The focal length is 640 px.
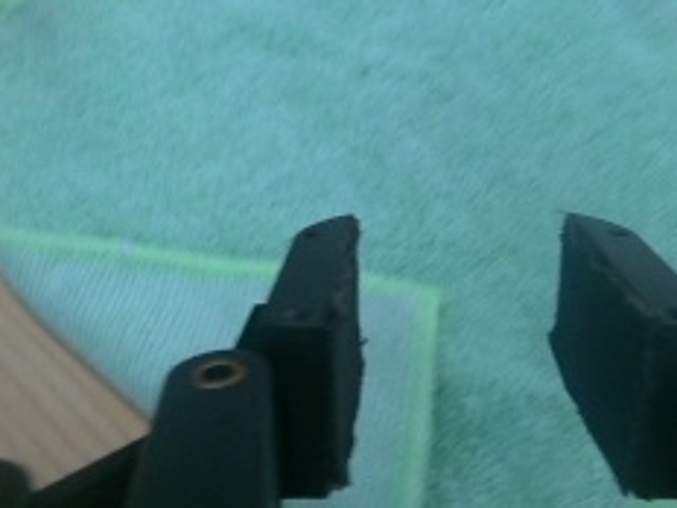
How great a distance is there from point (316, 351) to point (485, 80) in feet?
0.491

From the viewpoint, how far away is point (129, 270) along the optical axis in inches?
7.42

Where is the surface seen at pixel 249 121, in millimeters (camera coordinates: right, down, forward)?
(-28, -43, 206)

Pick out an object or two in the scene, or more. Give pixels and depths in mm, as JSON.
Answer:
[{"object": "paler underside", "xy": [226, 305], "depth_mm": 179}, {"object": "cloth", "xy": [372, 68], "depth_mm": 208}]

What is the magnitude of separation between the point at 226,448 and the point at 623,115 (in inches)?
6.63

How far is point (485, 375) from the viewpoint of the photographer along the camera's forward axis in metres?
0.157

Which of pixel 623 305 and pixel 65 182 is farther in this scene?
pixel 65 182

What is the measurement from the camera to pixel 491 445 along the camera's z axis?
5.90 inches

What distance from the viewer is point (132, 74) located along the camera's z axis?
0.736 feet

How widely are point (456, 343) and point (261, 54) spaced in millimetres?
122

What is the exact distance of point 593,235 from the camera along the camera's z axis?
9.1 cm

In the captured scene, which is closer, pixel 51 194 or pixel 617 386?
pixel 617 386

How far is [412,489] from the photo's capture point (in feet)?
0.489

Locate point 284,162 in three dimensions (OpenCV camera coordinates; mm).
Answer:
(-16, -28, 197)

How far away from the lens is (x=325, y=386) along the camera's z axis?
0.249ft

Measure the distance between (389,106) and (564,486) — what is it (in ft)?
0.397

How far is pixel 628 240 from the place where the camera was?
0.291ft

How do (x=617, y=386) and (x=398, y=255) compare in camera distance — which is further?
(x=398, y=255)
